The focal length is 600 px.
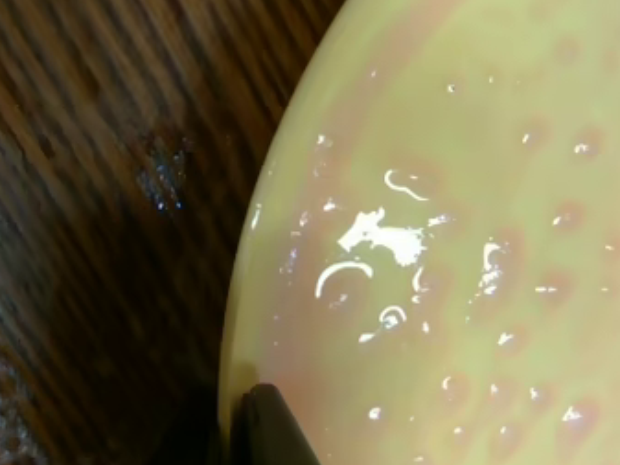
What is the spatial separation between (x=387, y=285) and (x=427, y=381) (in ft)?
0.07

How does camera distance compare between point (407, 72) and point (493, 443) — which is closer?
point (407, 72)

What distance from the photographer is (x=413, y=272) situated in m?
0.10

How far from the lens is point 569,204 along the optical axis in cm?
11.0

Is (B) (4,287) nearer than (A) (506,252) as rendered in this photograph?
Yes

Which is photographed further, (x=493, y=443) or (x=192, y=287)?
(x=493, y=443)

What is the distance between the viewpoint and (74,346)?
9.1 centimetres

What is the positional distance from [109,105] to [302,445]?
5.4 centimetres

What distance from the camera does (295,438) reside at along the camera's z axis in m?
0.08

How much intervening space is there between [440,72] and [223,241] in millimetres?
44

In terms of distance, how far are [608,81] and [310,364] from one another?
0.229 feet

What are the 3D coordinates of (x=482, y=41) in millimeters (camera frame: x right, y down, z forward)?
(27, -31, 98)

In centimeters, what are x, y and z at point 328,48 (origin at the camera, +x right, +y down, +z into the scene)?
(0.3, -2.8, 9.1)

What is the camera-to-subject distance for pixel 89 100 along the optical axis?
84 millimetres

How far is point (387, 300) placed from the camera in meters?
0.10

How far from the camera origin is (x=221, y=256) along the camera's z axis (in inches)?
3.74

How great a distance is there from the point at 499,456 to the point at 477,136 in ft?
0.20

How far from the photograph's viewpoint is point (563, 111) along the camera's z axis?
0.347ft

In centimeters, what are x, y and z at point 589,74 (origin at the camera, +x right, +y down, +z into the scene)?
(4.7, -2.7, 10.6)

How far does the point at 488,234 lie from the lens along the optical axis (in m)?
0.11

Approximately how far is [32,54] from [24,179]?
1.8 cm
